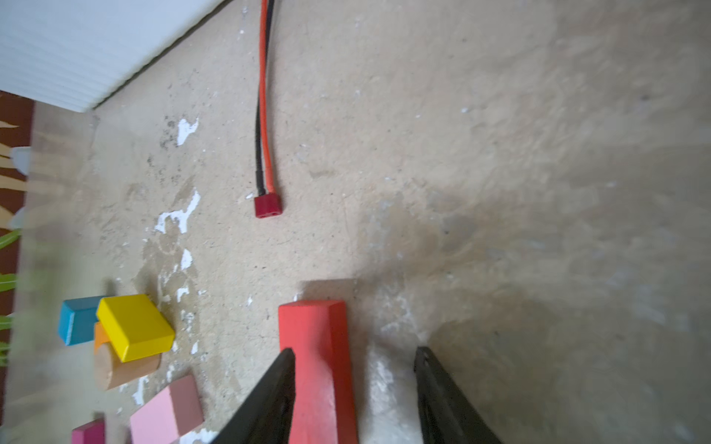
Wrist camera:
What distance along the pointing axis separates the jaws from the red bar located at (315, 346)? In millimeters, please. A rough figure will do. Digits only.
=> 11
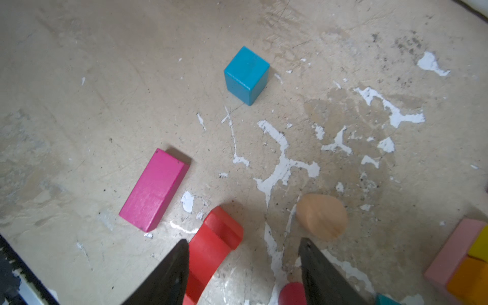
What distance along the pointing axis separates the jaws from the red cylinder located at (292, 292)? In millimeters, please. A rough figure will do. Digits only.
=> 11
